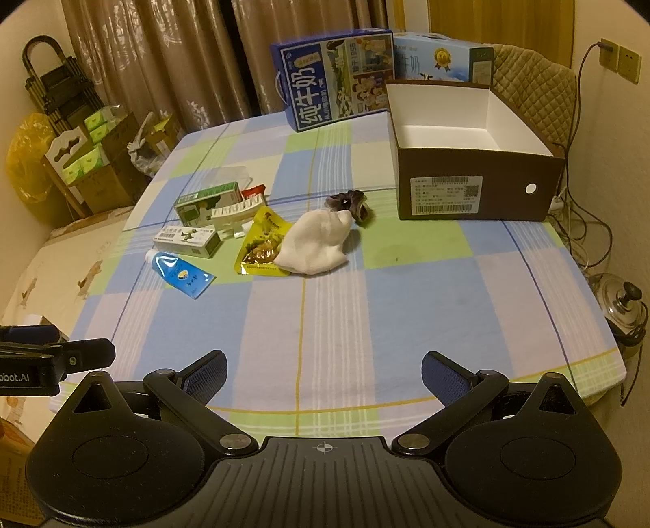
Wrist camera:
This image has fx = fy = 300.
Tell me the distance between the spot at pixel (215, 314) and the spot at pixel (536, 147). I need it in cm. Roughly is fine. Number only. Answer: 55
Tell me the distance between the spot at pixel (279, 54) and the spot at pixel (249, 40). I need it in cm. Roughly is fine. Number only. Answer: 110
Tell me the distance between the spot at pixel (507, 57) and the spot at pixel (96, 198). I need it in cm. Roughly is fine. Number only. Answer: 171
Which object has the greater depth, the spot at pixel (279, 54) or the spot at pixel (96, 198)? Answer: spot at pixel (96, 198)
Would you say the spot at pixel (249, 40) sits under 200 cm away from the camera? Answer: yes
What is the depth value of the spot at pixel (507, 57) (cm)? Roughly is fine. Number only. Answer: 56
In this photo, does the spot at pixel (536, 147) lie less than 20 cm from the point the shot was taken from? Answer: no
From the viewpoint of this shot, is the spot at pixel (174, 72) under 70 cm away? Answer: no
